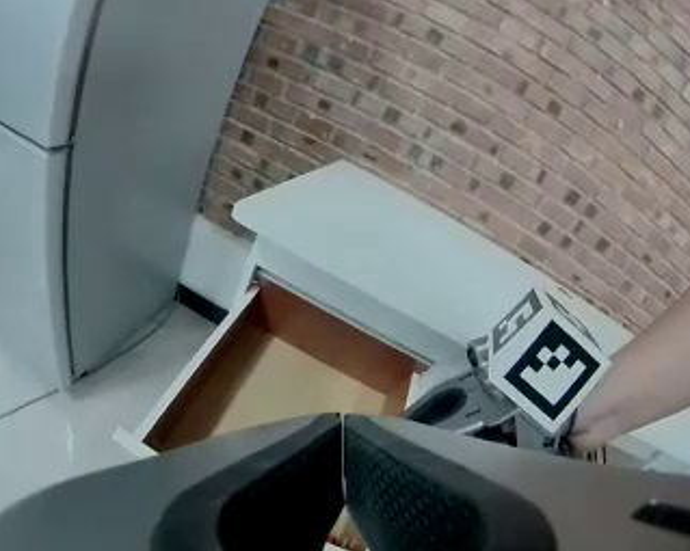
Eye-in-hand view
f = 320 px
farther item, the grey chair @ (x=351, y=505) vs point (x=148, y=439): Not in view
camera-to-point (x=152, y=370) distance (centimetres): 90.8
